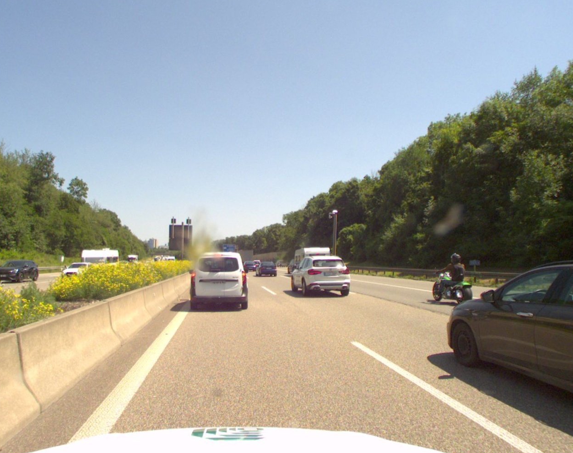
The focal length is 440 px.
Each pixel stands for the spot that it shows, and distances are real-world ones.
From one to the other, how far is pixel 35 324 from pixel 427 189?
185ft

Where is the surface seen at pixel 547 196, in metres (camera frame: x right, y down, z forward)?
(17.12, -1.85, 33.21)

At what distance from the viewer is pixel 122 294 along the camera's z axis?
886cm

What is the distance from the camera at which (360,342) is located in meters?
8.25

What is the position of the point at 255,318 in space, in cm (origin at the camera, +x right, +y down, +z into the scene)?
(-89, 239, 1147)

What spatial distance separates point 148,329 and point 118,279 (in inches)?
67.5

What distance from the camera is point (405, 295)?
19021mm

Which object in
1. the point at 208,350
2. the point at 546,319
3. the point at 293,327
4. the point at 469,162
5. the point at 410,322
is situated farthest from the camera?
the point at 469,162

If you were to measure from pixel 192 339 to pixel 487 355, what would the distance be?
4.96 metres

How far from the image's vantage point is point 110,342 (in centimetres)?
689

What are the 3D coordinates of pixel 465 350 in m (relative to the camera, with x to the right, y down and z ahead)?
(2.46, 1.76, 6.66)

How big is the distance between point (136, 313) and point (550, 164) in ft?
107

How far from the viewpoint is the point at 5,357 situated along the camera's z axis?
375cm

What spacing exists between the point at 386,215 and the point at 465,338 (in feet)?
191

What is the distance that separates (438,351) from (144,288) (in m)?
7.08

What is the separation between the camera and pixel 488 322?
600 cm

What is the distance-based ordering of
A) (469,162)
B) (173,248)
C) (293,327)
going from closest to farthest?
(293,327), (173,248), (469,162)

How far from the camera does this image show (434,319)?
37.4 ft

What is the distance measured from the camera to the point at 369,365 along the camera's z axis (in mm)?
6482

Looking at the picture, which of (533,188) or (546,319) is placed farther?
(533,188)

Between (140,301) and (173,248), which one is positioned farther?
(173,248)

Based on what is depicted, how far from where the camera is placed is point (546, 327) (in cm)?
505

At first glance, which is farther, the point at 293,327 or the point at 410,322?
the point at 410,322
